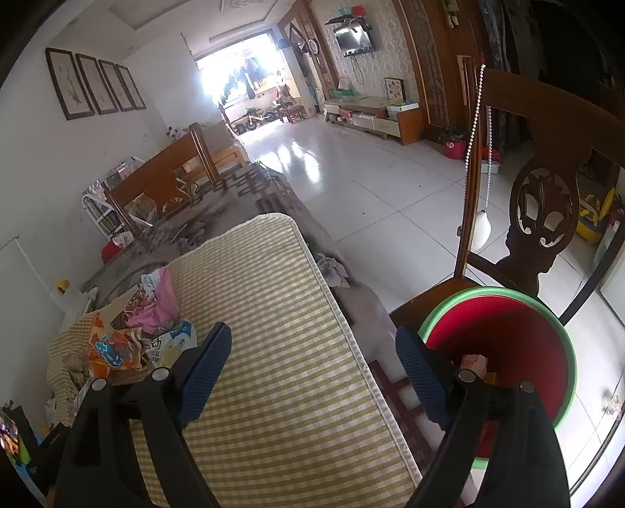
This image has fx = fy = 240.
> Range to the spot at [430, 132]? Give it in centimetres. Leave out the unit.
198.1
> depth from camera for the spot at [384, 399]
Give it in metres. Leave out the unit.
0.168
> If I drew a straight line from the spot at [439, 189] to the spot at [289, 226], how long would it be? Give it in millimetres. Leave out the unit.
1563
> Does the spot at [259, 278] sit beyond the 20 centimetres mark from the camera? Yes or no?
Yes.
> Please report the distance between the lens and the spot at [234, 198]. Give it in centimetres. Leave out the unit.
53.8
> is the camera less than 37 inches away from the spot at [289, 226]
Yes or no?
Yes.
